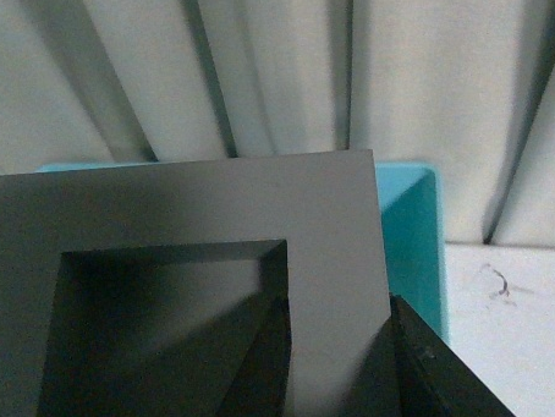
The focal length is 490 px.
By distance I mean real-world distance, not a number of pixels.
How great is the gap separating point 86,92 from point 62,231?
30.9cm

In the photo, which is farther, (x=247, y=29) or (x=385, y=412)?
(x=247, y=29)

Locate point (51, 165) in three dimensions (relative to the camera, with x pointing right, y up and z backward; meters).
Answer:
(-0.191, 0.036, -0.409)

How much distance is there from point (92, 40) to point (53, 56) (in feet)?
0.113

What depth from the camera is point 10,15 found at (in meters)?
0.318

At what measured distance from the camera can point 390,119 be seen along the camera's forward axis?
0.310 m

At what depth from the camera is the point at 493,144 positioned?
0.317 meters

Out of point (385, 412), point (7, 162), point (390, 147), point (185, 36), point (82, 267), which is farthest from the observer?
point (7, 162)

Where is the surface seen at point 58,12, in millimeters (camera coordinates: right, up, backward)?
(-149, 133, -325)

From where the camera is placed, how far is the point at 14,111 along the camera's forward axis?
0.382 meters

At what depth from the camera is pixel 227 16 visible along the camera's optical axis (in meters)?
0.276

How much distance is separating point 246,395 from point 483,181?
12.29 inches

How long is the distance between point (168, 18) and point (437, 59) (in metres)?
0.161

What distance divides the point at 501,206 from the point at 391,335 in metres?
0.318

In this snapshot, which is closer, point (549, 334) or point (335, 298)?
point (335, 298)

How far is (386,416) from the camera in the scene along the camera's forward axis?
3.26 inches

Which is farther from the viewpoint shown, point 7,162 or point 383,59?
point 7,162

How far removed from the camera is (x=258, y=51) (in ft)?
0.939

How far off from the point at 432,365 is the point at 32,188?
0.087 meters

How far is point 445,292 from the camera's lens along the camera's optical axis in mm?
255

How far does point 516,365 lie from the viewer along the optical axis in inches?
13.09

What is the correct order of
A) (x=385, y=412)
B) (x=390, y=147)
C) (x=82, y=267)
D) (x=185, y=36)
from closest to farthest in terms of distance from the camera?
(x=385, y=412)
(x=82, y=267)
(x=185, y=36)
(x=390, y=147)

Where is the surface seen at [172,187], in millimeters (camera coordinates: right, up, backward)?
(-22, 4, -102)
